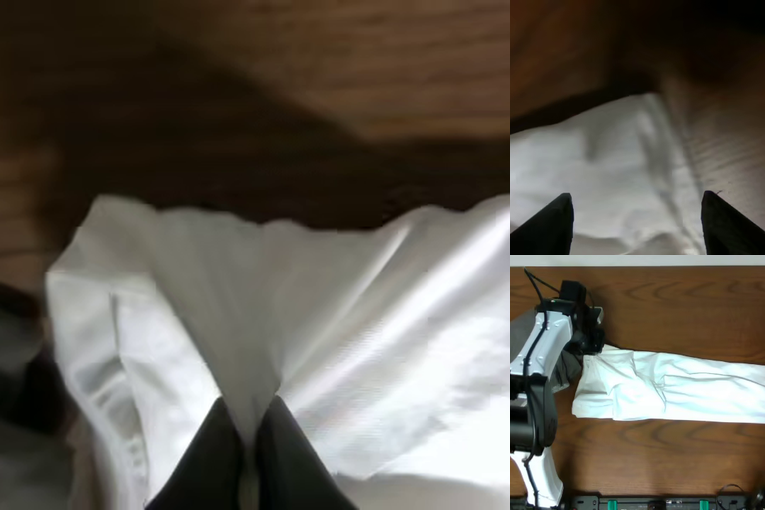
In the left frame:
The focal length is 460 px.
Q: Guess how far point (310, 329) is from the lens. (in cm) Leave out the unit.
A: 16.6
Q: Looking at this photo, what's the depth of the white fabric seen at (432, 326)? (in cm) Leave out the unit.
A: 17.3
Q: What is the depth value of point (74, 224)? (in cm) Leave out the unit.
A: 14.4
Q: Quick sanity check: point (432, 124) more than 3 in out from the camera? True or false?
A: True.
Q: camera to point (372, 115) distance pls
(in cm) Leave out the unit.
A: 15.6
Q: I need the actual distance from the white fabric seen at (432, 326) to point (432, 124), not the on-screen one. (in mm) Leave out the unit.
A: 74
